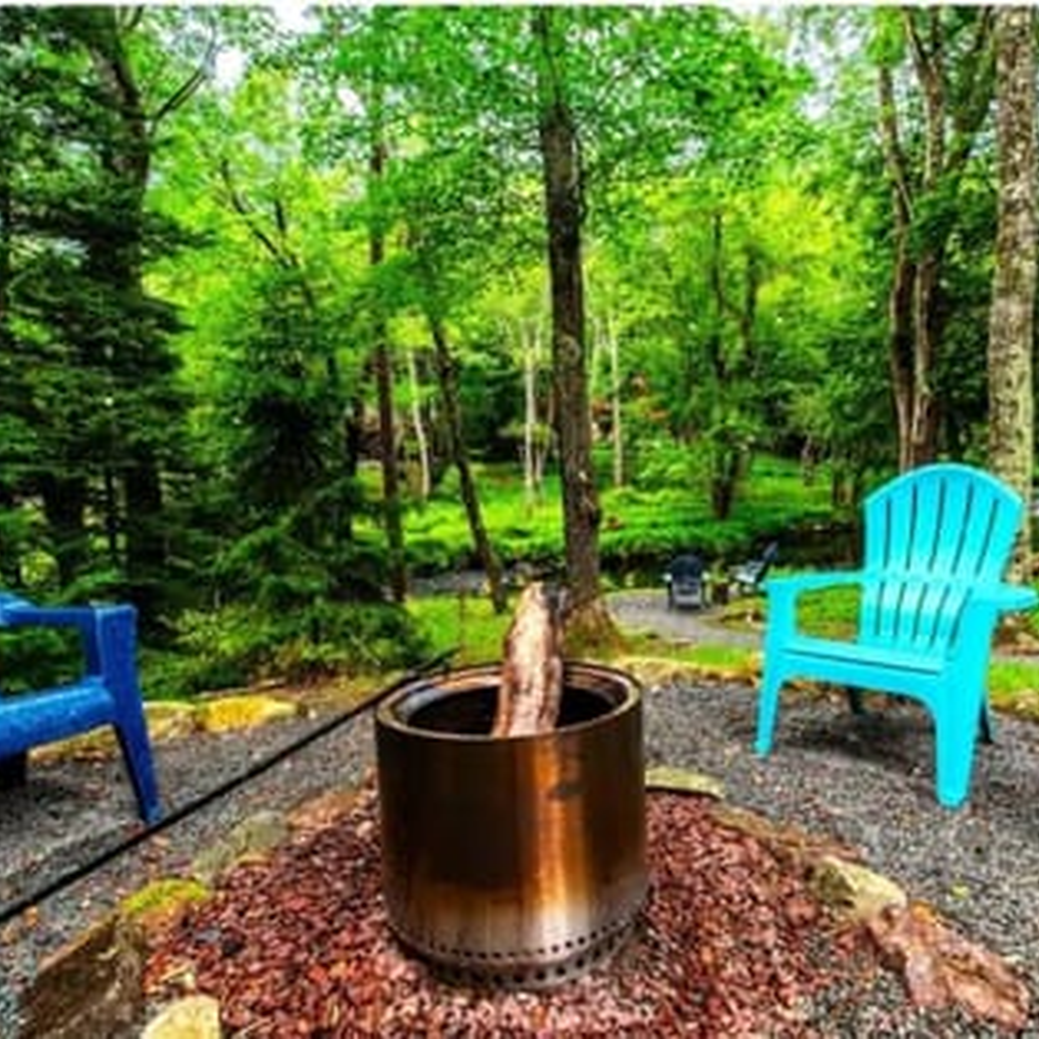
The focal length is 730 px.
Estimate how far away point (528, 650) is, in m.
1.474
